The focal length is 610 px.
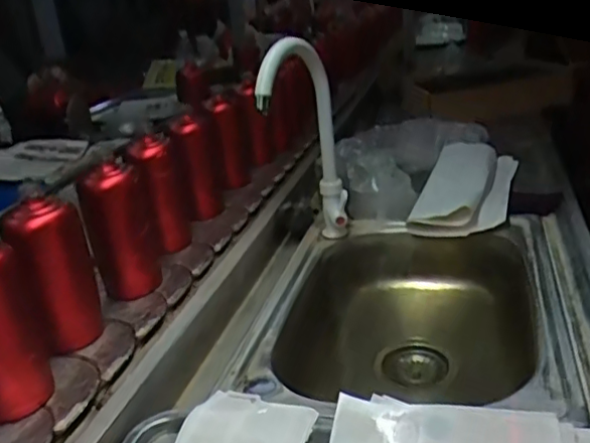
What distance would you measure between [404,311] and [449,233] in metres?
0.153

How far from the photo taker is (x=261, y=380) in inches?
25.26

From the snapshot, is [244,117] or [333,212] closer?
[333,212]

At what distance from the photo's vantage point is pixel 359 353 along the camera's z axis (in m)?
0.947

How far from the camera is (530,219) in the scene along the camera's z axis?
0.925 metres

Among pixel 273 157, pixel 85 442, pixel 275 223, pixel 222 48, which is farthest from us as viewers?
pixel 222 48

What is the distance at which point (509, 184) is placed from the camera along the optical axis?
1.092 metres

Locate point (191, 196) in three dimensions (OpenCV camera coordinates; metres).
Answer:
(-0.164, -0.039, 0.968)

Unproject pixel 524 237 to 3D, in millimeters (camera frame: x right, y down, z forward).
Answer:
(332, 23, 884)

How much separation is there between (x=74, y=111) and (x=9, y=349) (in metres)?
1.096

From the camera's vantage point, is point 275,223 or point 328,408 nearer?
point 328,408

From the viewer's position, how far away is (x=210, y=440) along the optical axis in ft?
1.837

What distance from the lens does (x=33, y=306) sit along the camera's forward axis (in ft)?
2.100

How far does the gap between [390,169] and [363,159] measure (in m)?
0.046

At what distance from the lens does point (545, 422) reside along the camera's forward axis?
0.505m

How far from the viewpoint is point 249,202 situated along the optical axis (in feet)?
3.400

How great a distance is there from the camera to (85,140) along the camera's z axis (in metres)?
1.516

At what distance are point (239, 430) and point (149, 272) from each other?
31.3cm

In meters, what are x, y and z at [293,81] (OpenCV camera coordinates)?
(-0.003, -0.256, 1.112)

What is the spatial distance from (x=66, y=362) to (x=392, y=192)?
56.2 centimetres

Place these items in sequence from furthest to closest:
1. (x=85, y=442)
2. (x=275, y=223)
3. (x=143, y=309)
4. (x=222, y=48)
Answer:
(x=222, y=48), (x=275, y=223), (x=143, y=309), (x=85, y=442)

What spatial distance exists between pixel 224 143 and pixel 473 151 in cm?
53.8

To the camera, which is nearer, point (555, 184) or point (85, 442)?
point (85, 442)
